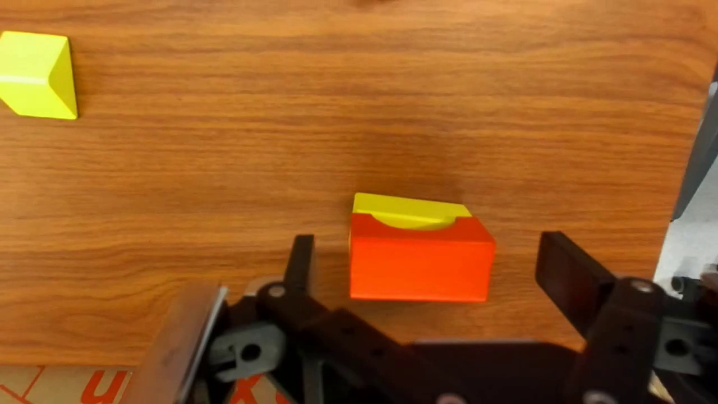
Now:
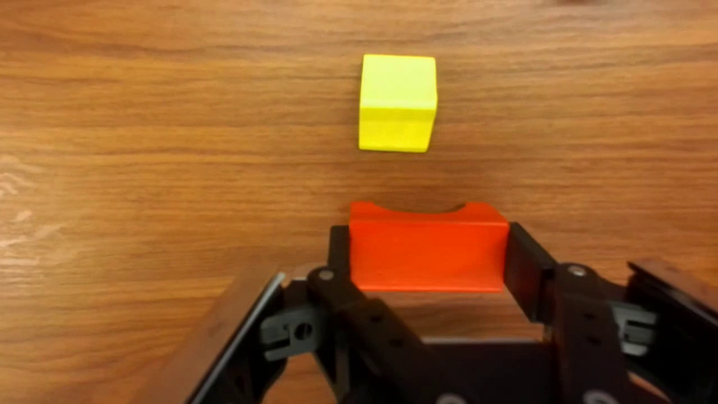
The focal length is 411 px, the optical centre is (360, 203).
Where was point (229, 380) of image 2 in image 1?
on the gripper
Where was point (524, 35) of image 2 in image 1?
[153, 19]
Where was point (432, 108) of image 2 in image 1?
[47, 81]
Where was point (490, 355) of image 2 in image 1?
on the gripper
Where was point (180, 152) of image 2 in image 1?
out of view
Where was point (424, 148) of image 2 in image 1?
[73, 115]
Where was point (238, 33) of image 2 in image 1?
out of view
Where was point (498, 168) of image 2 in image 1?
[153, 134]
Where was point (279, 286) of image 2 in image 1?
on the gripper
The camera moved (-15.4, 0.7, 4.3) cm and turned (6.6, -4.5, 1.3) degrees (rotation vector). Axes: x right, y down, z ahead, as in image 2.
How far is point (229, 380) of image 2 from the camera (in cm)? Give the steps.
Same point in image 1: it moves with the camera, so can't triangulate
Depth ≈ 8.3 cm
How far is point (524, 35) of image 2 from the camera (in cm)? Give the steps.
Same point in image 1: (153, 19)
Lens distortion: small
Without the rotation = (153, 19) rotated by (-6.6, 4.5, -1.3) degrees = (196, 82)
Parallax in x = 196 - 524 = -328 px
Pixels from centre = 196 - 360 = -164 px
Depth = (focal length × move right - pixels from centre × move ahead) / parallax = (411 × (-15.4) - (-164) × 4.3) / (-328) = (-6329.4 - (-705.2)) / (-328) = -5624.2 / (-328) = 17.1 cm
